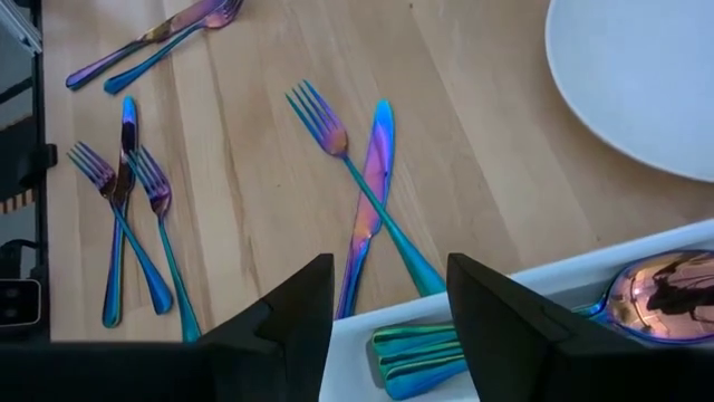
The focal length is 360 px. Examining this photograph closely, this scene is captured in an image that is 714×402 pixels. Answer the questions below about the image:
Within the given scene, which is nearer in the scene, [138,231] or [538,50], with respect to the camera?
[538,50]

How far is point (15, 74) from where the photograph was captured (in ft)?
1.50

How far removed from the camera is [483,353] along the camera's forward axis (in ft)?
0.27

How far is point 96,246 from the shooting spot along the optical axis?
0.35m

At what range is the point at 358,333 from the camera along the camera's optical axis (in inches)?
9.22

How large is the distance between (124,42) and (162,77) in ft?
0.28

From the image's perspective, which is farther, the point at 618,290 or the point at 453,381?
the point at 453,381

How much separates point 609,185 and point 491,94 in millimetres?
99

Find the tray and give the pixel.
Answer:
(536,284)

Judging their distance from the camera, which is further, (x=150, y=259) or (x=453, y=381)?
(x=150, y=259)

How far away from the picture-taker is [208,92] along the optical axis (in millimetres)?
347

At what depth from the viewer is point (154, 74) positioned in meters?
0.38

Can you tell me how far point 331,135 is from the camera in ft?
0.96

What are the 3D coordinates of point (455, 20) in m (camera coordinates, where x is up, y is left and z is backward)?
(0.144, -0.076, -0.282)

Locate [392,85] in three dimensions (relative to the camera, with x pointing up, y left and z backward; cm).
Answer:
(9.5, -2.6, -28.7)

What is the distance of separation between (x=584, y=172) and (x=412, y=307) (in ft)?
0.46

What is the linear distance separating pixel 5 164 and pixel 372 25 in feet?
1.50

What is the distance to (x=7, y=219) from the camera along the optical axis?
0.40 metres
